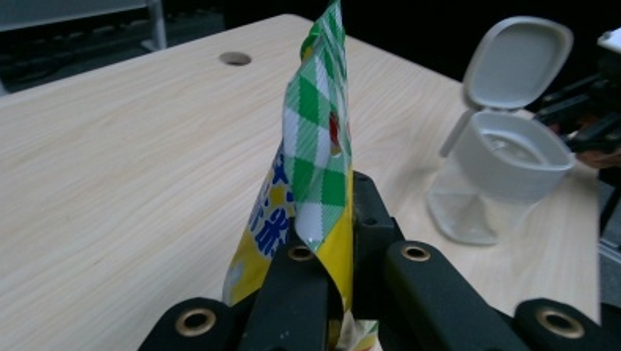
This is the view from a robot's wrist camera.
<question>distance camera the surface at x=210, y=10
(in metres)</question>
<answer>Somewhere near 2.488 metres.</answer>
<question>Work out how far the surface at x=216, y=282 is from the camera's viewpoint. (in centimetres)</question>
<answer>25.7 centimetres from the camera.</answer>
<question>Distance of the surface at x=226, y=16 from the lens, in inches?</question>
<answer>It's about 62.5 inches away.</answer>
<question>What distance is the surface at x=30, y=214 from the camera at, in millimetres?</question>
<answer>About 271 millimetres from the camera.</answer>
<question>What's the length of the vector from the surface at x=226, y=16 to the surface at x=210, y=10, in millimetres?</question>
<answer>I'd say 1071 millimetres.</answer>
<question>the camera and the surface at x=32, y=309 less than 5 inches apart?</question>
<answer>No.</answer>
